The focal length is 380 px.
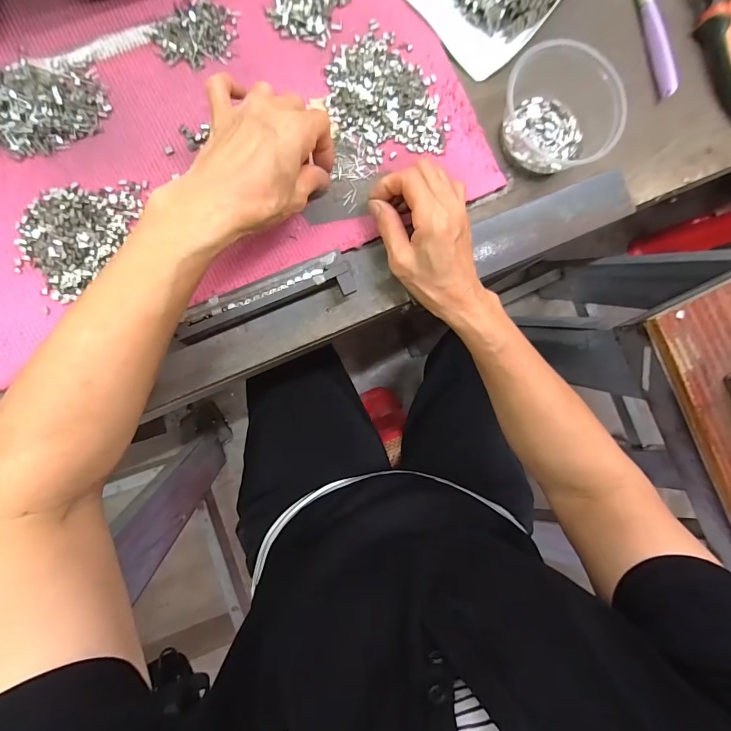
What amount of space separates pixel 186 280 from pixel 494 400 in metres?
0.277

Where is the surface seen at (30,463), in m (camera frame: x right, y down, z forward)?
(-0.177, 0.052, 0.200)

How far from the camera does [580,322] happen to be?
21.65 inches

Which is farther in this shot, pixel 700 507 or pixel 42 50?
pixel 700 507

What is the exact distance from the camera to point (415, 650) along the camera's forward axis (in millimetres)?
213

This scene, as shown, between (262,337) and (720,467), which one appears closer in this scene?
(262,337)

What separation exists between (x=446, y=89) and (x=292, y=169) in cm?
20.4

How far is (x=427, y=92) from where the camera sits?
34.8cm

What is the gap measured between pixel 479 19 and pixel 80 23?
0.351 meters

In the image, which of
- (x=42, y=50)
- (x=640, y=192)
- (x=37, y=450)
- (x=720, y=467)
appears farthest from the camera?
(x=720, y=467)

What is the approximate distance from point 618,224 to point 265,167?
4.258ft

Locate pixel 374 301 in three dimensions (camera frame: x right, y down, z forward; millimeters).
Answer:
(8, -59, 348)

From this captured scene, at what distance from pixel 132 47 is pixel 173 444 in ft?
2.829

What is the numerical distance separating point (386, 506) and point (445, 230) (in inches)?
10.86

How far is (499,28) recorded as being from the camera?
36.6cm

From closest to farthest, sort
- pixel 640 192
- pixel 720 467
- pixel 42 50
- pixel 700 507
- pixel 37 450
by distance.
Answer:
pixel 37 450 < pixel 42 50 < pixel 640 192 < pixel 720 467 < pixel 700 507

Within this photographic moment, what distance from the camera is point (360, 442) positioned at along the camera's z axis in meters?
0.557

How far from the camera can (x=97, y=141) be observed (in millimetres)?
313

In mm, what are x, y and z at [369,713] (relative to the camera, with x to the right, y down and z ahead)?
(2, 166, 181)

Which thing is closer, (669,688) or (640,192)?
(669,688)

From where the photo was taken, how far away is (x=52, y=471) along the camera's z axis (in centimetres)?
20.5

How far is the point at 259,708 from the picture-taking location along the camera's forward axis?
0.641 ft

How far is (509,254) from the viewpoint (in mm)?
358
